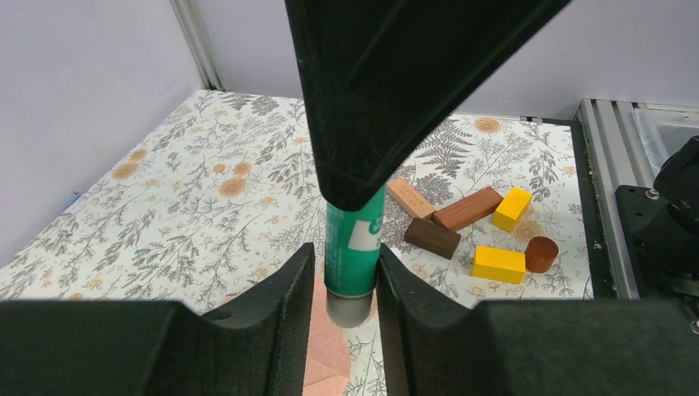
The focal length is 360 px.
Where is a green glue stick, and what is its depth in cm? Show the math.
Position in the image: (353, 233)
Edges: (326, 253), (377, 257)
Size in pixels = √((377 - 326)² + (257 - 253)²) = 51 px
Physical size ≈ 1.7 cm
Distance = focal length · physical size / size in pixels = 360 · 1.7 / 51 = 12.0 cm
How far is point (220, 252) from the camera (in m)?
0.445
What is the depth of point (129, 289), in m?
0.420
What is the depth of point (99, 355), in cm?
3.2
